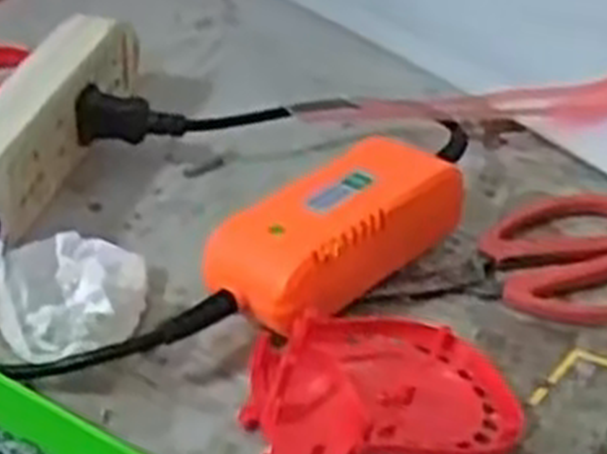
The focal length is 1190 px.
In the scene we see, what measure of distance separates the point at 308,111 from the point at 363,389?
20.2cm

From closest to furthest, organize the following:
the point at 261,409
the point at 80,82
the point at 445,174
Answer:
1. the point at 261,409
2. the point at 445,174
3. the point at 80,82

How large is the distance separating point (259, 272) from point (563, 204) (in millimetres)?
174

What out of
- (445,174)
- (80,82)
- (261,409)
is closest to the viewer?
(261,409)

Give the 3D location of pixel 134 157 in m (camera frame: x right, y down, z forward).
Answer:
(-0.084, -0.035, 0.591)

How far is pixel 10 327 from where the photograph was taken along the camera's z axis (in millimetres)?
468

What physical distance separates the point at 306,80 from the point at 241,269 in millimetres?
210

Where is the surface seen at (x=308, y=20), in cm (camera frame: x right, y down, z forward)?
(0.3, -12.2, 69.4)

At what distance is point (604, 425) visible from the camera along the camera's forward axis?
452mm

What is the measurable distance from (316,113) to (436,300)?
14.2 cm

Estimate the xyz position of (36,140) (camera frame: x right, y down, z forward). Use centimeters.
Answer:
(-12.0, -3.9, 53.3)

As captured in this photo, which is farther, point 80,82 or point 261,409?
point 80,82

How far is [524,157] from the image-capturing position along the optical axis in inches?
23.68

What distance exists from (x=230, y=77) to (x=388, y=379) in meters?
0.256

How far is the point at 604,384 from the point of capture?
0.468 m

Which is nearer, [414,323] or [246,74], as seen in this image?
[414,323]

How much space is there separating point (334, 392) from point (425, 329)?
5.6 centimetres

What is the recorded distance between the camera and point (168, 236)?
540mm

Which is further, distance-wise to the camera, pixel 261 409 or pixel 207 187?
pixel 207 187

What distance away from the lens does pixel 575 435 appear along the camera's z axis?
448mm

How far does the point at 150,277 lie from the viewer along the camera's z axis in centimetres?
52.2

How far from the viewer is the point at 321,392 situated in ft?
1.476

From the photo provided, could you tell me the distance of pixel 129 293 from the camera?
494mm
